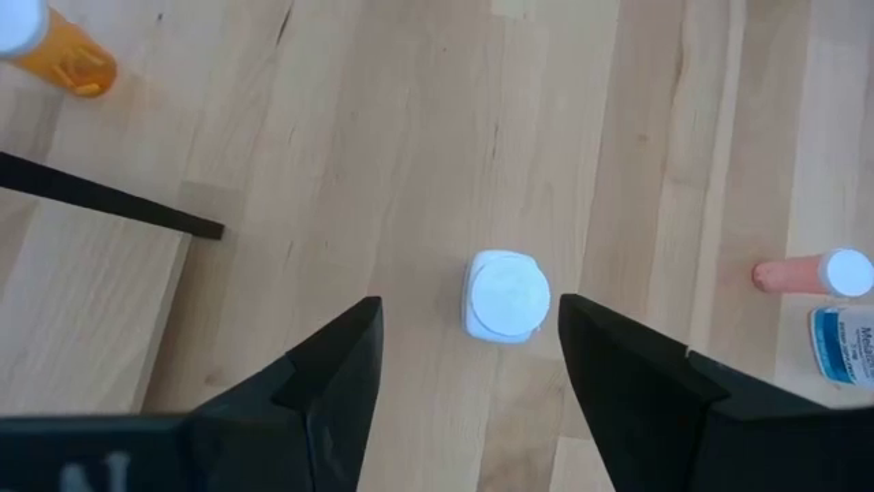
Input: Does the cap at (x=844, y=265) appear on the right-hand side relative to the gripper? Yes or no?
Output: Yes.
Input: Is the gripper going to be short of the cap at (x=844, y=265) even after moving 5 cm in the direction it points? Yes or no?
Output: Yes.
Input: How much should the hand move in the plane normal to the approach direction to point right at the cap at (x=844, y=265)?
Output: 21.7 cm to the right, 4.2 cm down.
